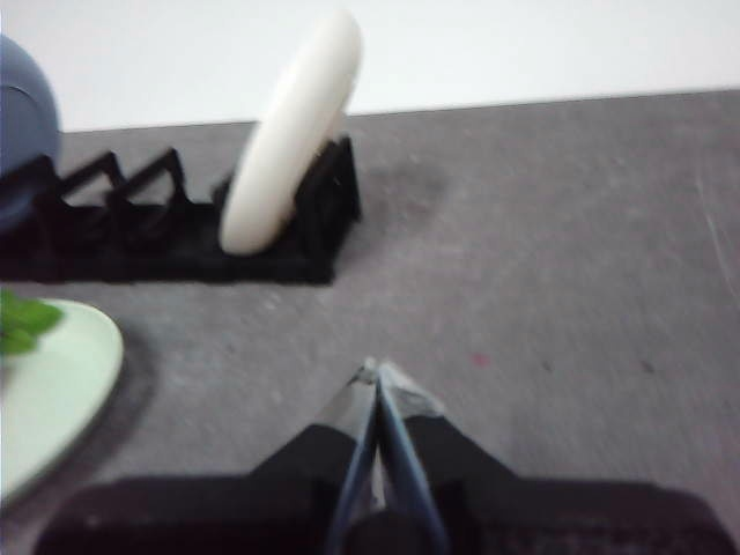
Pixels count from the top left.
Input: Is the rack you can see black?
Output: Yes, it's black
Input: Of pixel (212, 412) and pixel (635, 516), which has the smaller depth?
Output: pixel (635, 516)
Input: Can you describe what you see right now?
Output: My gripper is over a grey surface, with a black rack holding a white dish and a blue one, and a pale green plate with something green on it at the left.
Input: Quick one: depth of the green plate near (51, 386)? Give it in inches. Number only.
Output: 13.1
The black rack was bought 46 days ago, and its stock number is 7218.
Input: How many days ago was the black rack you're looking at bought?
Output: 46 days ago
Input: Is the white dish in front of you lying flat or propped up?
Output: Propped up, leaning
